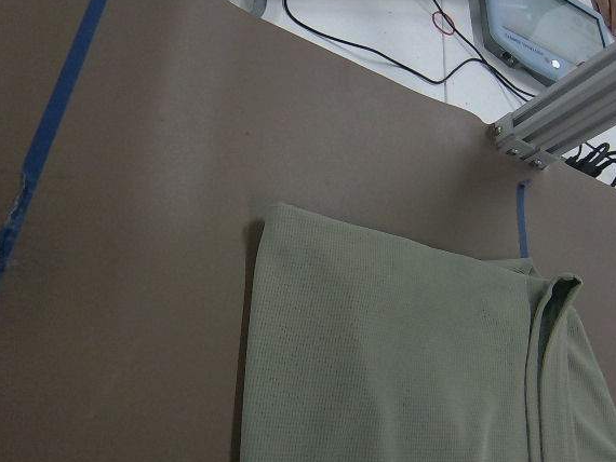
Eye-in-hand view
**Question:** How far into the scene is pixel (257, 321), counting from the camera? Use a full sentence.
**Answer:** The distance from the camera to pixel (257, 321) is 31.6cm.

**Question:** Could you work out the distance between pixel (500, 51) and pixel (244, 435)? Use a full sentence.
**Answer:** distance from pixel (500, 51) to pixel (244, 435) is roughly 68.8cm

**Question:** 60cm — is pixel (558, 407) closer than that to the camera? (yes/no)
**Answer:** Yes.

